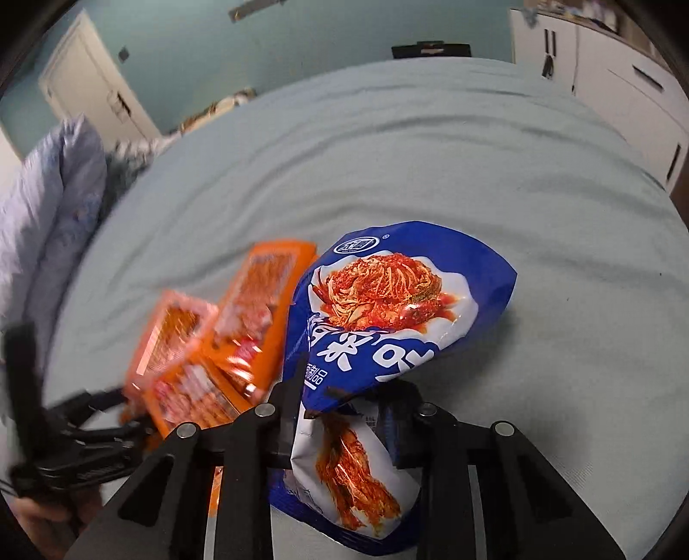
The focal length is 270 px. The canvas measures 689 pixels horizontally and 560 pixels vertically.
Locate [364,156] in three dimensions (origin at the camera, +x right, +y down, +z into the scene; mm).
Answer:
(21, -135, 239)

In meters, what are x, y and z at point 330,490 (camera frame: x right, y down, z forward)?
(-0.004, 0.063, 0.068)

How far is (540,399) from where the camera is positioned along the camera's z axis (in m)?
0.103

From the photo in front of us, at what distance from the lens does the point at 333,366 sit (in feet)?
0.256

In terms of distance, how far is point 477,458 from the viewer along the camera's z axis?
0.062 meters

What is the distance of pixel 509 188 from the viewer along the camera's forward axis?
0.172 m

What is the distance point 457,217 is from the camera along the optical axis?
17.2cm

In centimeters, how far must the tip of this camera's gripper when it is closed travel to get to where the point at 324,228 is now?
11.4

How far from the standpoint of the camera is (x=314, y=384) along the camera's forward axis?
0.077m

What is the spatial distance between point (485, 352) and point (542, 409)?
0.048m

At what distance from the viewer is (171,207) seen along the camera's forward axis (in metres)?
0.327

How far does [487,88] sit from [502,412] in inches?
17.35

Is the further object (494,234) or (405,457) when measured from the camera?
(494,234)

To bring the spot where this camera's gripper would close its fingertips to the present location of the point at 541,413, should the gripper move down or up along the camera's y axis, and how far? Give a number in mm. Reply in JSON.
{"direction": "down", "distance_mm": 27}

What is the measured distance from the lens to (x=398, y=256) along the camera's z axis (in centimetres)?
9.6

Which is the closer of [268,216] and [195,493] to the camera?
[195,493]

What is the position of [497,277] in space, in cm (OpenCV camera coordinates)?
(5.5, -0.5, 8.3)

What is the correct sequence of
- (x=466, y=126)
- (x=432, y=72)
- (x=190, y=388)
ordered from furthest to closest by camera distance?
(x=432, y=72) → (x=466, y=126) → (x=190, y=388)

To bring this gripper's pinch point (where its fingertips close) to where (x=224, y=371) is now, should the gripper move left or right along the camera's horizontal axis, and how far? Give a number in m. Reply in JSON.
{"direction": "left", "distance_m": 0.076}

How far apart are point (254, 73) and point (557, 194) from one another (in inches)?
65.24

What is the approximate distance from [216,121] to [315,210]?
1.992 ft

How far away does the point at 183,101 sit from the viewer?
1.155 meters

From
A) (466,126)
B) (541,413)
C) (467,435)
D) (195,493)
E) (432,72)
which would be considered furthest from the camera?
(432,72)

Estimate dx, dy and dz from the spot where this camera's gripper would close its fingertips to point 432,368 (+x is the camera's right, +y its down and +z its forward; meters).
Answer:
(0.046, 0.004, 0.001)

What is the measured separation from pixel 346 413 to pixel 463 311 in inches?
2.00

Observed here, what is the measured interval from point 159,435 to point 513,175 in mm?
336

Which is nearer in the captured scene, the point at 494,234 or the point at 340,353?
the point at 340,353
